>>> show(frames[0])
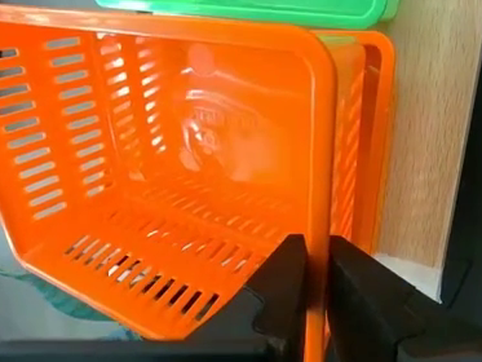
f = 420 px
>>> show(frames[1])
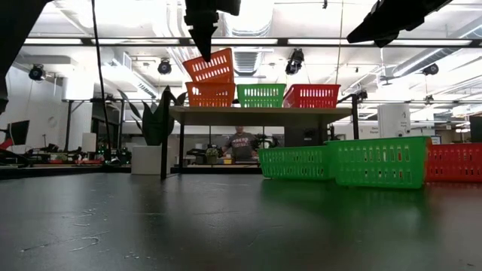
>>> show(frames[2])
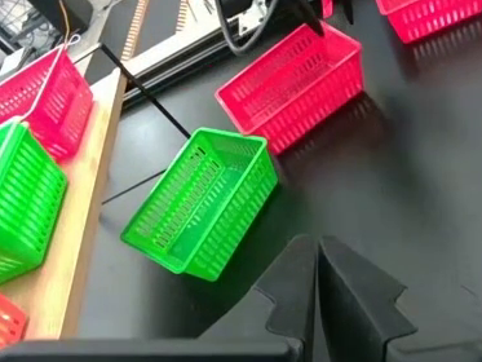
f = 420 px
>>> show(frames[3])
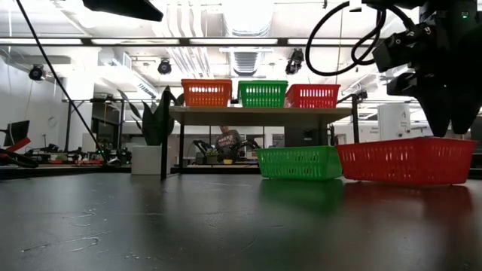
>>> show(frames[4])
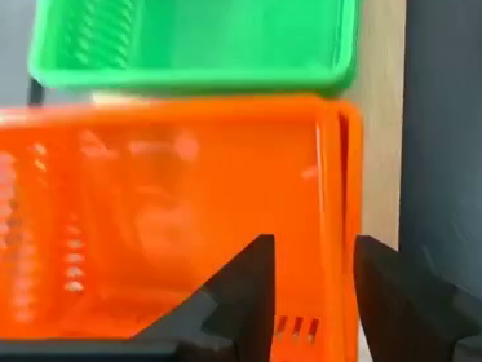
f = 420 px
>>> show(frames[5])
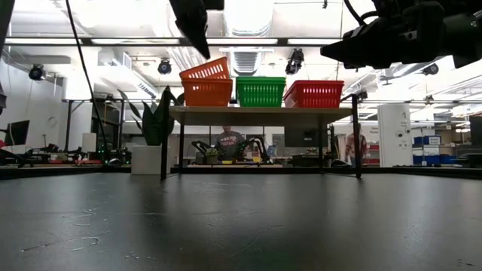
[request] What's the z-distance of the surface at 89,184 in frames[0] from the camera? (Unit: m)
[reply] The depth is 0.238 m.
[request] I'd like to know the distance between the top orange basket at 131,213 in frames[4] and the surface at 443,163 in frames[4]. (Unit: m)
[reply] approx 0.271 m
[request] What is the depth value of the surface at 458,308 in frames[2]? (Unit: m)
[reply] Depth: 0.323 m.
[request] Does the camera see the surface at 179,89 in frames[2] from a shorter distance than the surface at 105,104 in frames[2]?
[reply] No.
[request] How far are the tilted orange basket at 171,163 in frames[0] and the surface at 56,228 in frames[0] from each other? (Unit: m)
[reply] About 0.069 m.
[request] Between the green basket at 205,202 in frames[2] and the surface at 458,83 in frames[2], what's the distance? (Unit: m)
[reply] It comes to 0.335 m.
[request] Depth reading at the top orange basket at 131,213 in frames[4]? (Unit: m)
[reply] About 0.297 m.
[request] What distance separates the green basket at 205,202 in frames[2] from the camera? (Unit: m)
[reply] The camera is 0.536 m from the green basket at 205,202 in frames[2].
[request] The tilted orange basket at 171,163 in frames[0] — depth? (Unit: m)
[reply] I'd estimate 0.247 m.
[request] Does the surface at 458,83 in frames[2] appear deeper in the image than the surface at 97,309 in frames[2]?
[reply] No.
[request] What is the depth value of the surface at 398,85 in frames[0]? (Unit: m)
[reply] 0.225 m, roughly.
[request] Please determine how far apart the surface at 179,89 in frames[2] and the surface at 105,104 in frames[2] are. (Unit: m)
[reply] About 0.343 m.
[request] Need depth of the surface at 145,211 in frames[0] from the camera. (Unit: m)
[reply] Looks like 0.237 m.
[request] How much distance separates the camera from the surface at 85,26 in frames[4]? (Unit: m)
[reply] 0.260 m.
